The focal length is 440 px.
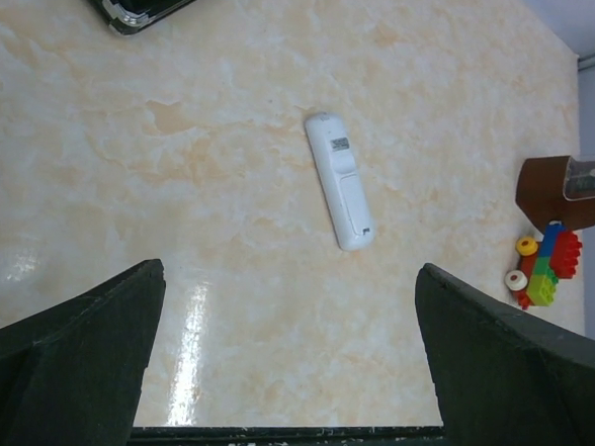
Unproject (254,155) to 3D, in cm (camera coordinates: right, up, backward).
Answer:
(-4.1, 6.4, -40.8)

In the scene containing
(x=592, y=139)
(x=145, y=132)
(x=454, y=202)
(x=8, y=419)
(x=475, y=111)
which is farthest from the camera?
(x=592, y=139)

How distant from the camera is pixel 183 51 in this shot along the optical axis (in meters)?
0.377

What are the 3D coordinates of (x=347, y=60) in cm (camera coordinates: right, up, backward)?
(5.7, 18.6, -49.6)

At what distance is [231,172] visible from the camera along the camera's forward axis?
1.284 ft

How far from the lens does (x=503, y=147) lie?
26.73 inches

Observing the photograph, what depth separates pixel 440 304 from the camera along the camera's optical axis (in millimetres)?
125

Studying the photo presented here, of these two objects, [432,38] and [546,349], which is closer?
[546,349]

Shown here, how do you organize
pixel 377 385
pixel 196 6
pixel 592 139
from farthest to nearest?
pixel 592 139, pixel 377 385, pixel 196 6

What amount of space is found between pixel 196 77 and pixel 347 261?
0.770ft

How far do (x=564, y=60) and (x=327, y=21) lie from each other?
2.043 feet

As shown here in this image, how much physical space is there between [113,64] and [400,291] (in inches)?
14.63

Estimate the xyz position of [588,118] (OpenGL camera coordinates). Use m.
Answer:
(0.602, 0.216, -0.910)

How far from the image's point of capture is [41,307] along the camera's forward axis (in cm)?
29.3

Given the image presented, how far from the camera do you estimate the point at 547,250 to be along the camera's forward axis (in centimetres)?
63.8

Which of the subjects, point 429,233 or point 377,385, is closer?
point 377,385

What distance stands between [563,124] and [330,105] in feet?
1.894

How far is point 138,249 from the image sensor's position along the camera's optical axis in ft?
1.101

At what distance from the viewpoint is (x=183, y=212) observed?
1.184 ft

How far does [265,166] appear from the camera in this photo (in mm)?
414

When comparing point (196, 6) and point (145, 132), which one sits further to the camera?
point (196, 6)

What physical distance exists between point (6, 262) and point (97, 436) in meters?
0.237

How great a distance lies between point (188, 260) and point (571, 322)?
2.306 ft
